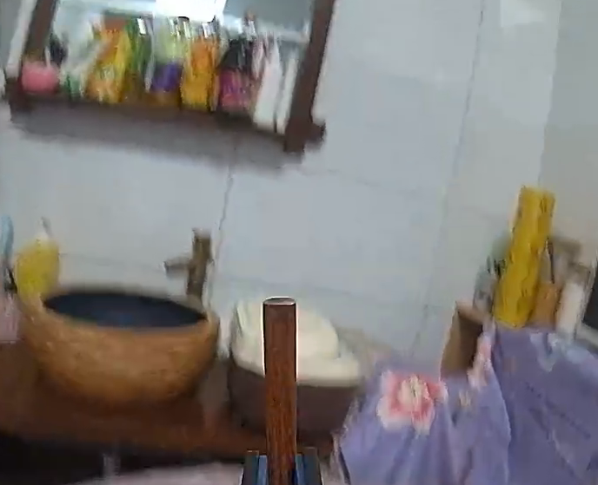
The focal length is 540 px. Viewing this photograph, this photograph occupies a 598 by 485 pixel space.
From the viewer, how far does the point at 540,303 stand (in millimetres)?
1287

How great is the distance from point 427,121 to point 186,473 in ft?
3.567

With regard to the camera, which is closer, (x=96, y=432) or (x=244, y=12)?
(x=96, y=432)

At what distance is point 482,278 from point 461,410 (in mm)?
608

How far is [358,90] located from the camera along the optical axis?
1.337 m

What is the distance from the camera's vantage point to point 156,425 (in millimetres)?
831

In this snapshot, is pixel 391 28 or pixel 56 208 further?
pixel 391 28

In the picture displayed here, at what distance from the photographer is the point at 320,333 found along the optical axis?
0.907 meters

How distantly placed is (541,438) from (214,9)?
49.26 inches

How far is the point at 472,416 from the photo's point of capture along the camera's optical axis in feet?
3.268

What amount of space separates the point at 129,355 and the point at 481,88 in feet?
3.872

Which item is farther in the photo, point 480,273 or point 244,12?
point 480,273

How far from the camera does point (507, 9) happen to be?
4.652 ft

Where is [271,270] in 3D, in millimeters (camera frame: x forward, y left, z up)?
(1338, 68, -69)

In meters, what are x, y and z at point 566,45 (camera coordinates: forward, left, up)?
(1.438, -0.821, 0.643)

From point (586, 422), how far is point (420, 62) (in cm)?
98.5

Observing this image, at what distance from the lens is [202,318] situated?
3.516 feet

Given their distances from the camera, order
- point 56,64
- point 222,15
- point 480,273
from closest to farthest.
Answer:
point 56,64, point 222,15, point 480,273

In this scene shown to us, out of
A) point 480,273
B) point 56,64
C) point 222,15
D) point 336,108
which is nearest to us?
point 56,64

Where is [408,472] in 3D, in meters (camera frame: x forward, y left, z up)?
(0.890, -0.204, -0.412)

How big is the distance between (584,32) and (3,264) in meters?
1.702

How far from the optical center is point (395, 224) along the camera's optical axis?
1411mm

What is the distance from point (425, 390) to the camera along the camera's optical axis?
964 mm
